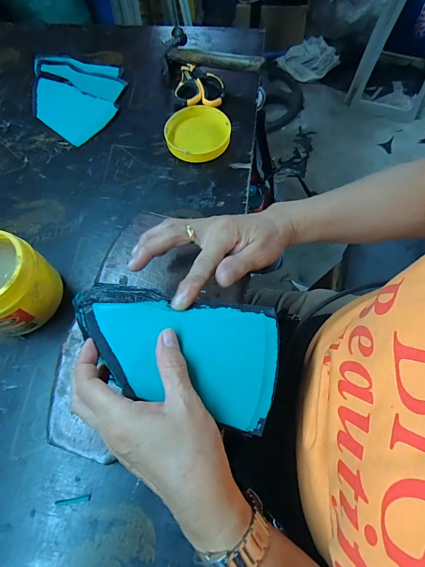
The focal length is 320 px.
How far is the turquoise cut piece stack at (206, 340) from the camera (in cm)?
26.8
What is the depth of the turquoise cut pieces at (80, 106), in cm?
54.4
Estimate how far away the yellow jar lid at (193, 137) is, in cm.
47.4
